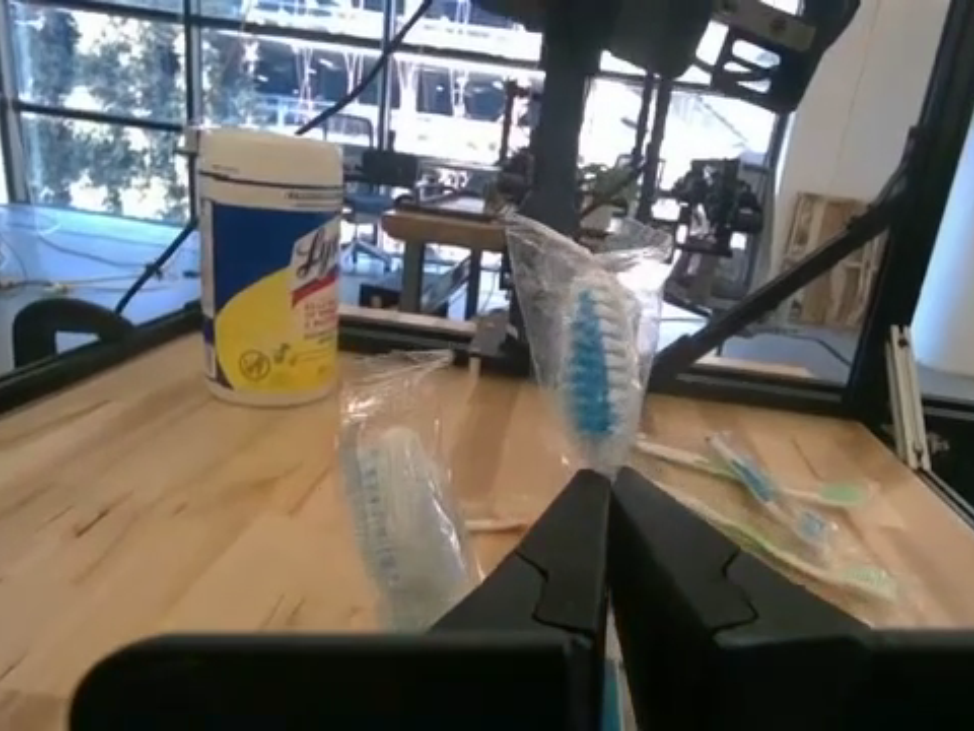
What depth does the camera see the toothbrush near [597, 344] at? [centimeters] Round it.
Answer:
11 centimeters.
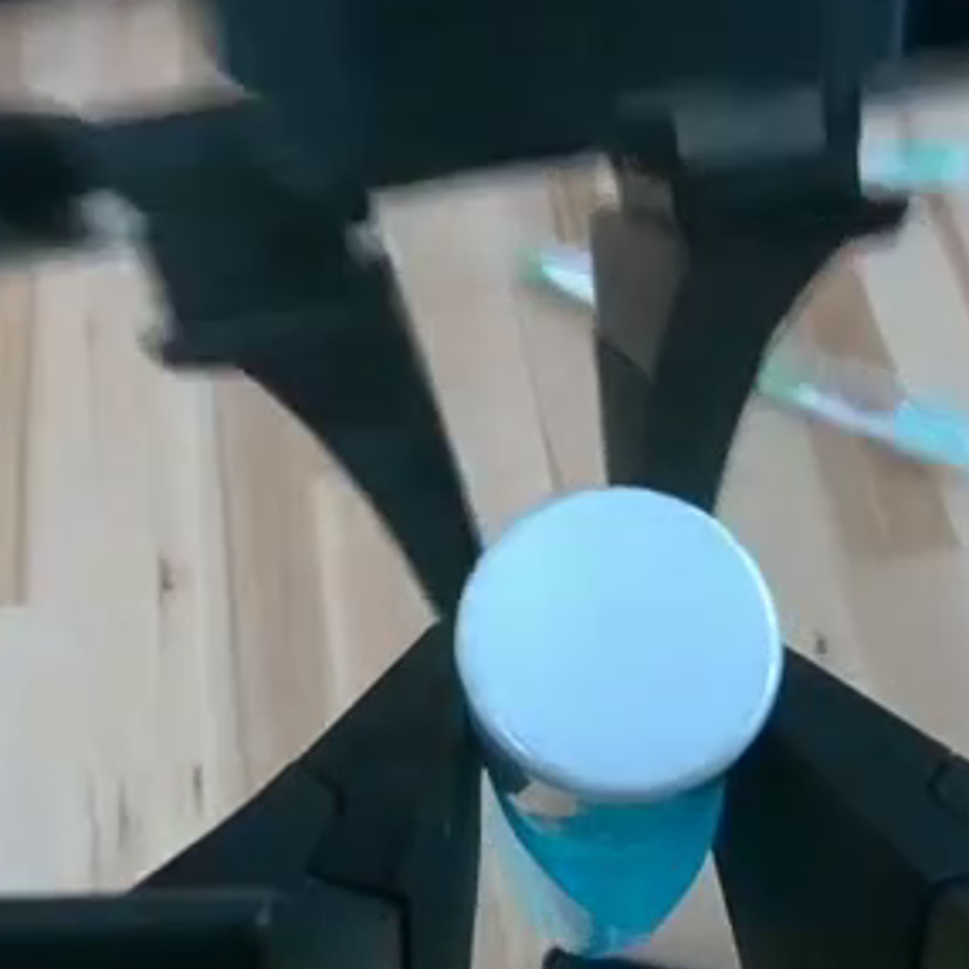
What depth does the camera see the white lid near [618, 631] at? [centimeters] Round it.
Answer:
8 centimeters.
